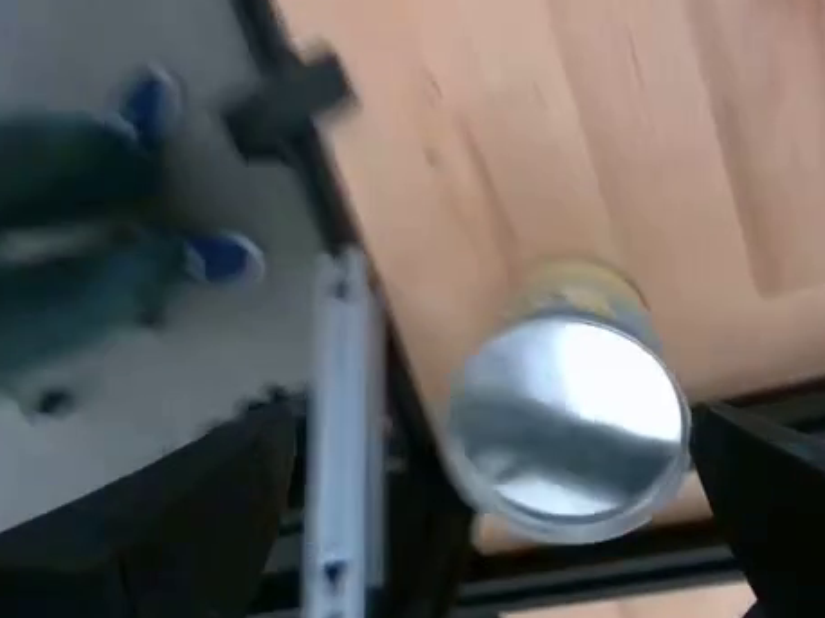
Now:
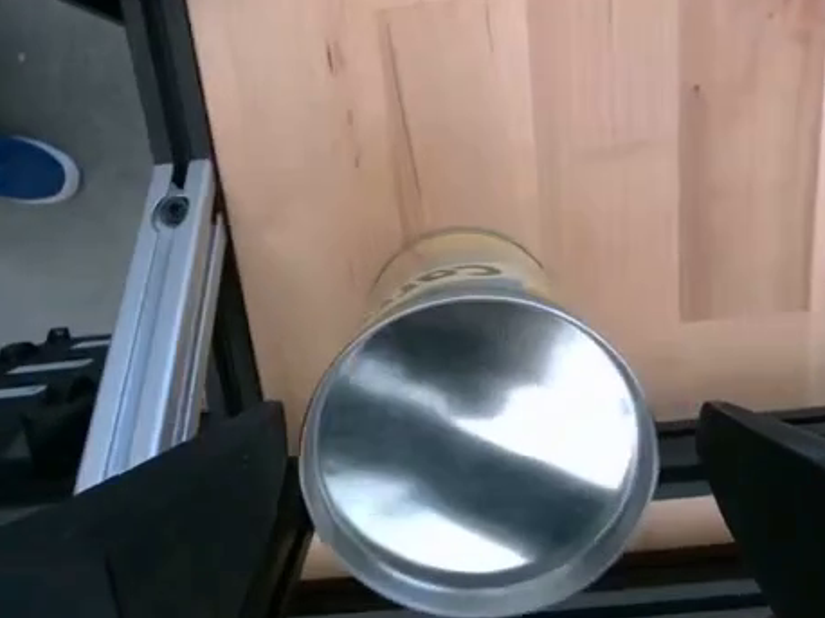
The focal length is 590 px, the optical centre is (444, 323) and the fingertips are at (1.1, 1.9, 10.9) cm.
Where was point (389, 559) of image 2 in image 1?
[516, 506]
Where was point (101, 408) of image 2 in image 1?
[321, 444]
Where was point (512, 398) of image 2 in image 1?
[582, 391]
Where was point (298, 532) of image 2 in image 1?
[470, 516]
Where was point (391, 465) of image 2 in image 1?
[508, 444]
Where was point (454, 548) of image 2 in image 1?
[558, 499]
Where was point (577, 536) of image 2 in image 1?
[643, 488]
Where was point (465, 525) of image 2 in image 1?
[563, 483]
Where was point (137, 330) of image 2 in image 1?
[333, 388]
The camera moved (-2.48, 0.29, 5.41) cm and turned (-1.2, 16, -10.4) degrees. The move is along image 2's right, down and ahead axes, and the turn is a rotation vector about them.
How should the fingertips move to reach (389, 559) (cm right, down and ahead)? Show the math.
Same point in image 1: (516, 506)
Lens distortion: small
Corrected for the turn = (516, 506) rotated by (1.2, -16, 10.4) degrees = (317, 490)
Disparity in x = 317 - 389 = -72 px
Pixels from centre = 317 - 444 = -127 px
Depth = (focal length · move right - pixels from centre · move ahead) / disparity = (590 · (-2.48) - (-127) · 5.41) / (-72) = (-1463.2 - (-687.07)) / (-72) = -776.13 / (-72) = 10.8 cm
Right of the camera = (x - centre x) · depth / focal length = (389 - 444) · 10.8 / 590 = -1.0 cm
Down from the camera = (y - centre y) · depth / focal length = (559 - 323) · 10.8 / 590 = 4.3 cm
From the fingertips = (right, down, depth) - fingertips = (-1.0, 4.3, 10.8) - (1.1, 1.9, 10.9) = (-2.1, 2.4, -0.1) cm
Between the fingers? no
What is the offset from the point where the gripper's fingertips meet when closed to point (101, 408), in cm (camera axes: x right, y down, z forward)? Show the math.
Same point in image 1: (321, 444)
Lens distortion: small, but the point shifts too little to triangulate reliably
Depth ≈ 15.3 cm
Right of the camera = (x - centre x) · depth / focal length = (101 - 444) · 15.3 / 590 = -8.9 cm
Down from the camera = (y - centre y) · depth / focal length = (408 - 323) · 15.3 / 590 = 2.2 cm
From the fingertips = (right, down, depth) - fingertips = (-8.9, 2.2, 15.3) - (1.1, 1.9, 10.9) = (-10.0, 0.3, 4.4) cm
Between the fingers? no
